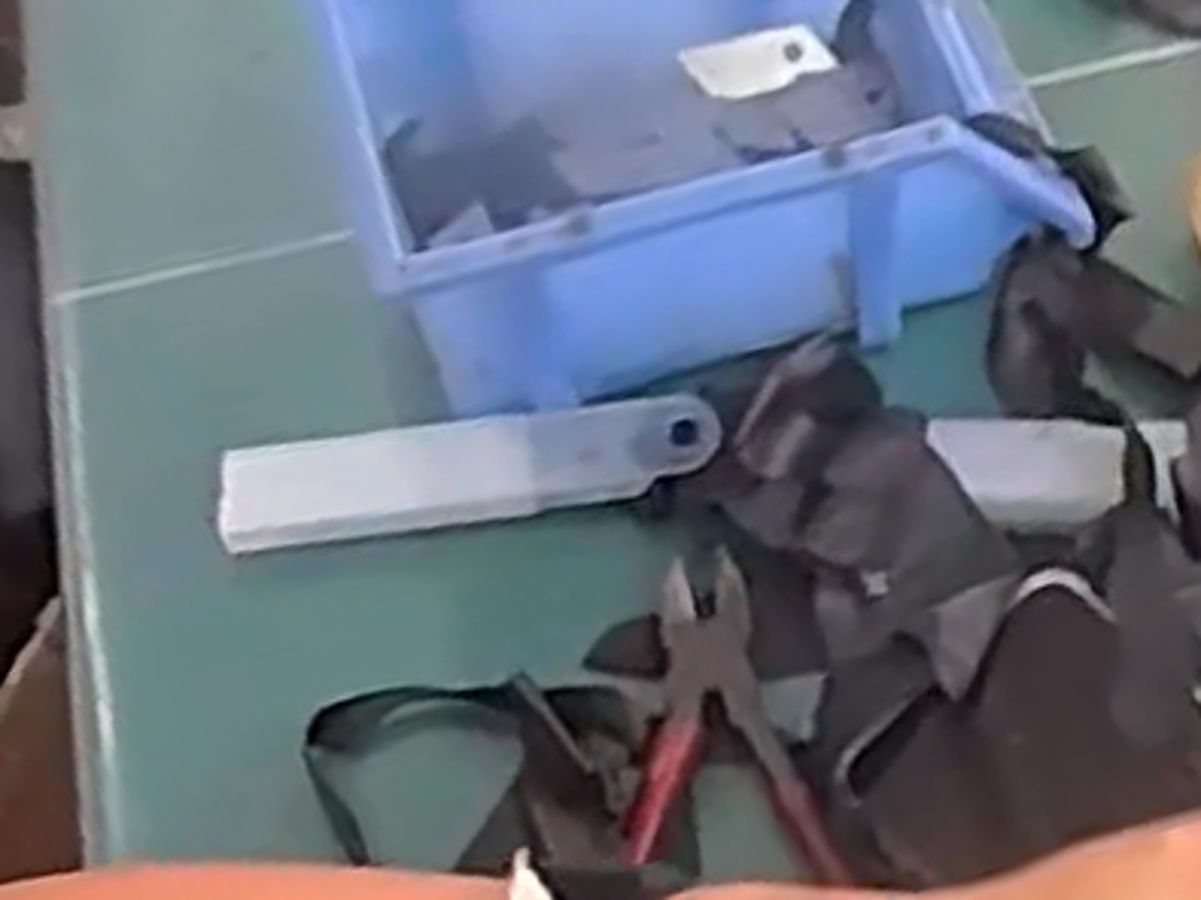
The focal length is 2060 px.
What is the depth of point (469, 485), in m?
0.518
